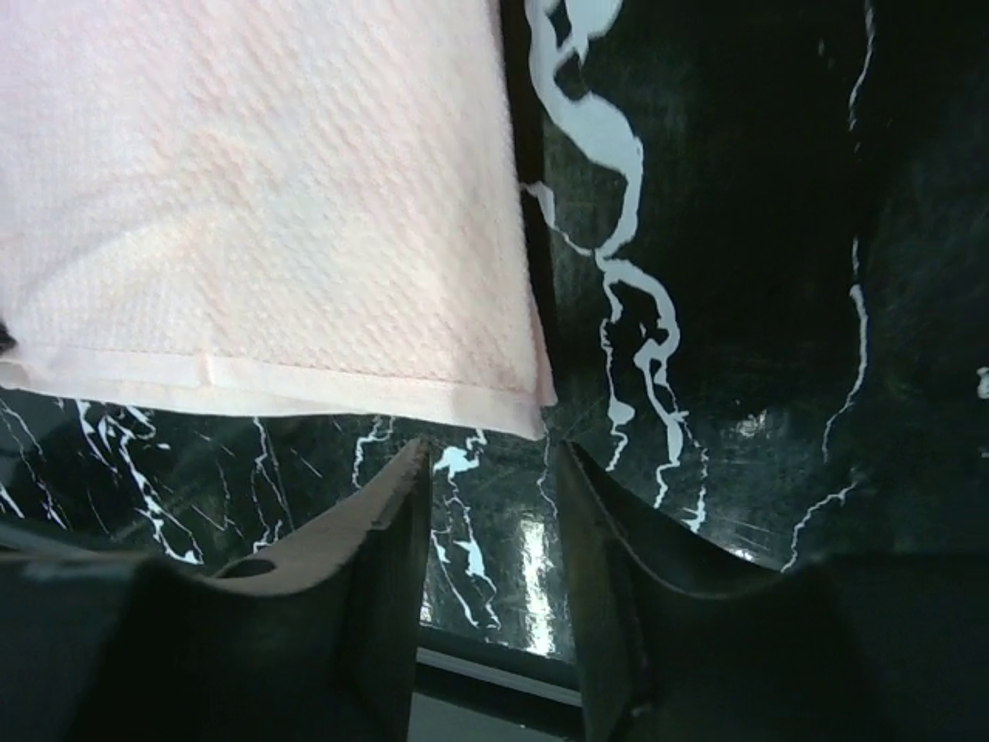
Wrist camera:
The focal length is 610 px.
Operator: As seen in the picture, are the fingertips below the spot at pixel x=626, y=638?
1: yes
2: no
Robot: 2
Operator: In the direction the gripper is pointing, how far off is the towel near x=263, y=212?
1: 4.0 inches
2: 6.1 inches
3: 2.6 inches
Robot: 3
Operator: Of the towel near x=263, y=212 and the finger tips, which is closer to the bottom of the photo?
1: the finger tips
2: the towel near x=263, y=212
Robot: 1
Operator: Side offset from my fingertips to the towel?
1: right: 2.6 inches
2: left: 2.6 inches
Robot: 2
